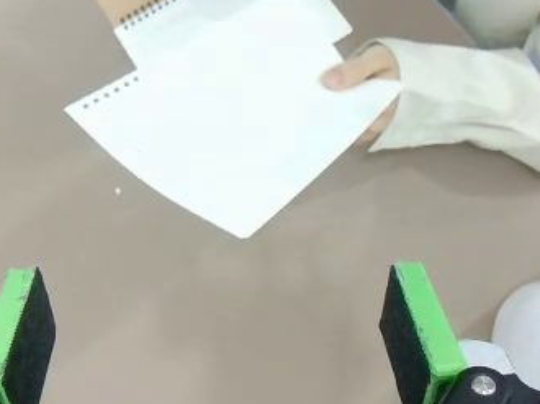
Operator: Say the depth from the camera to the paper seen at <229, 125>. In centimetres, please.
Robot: It's 57.5 cm away.
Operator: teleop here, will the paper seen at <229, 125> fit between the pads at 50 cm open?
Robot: Yes
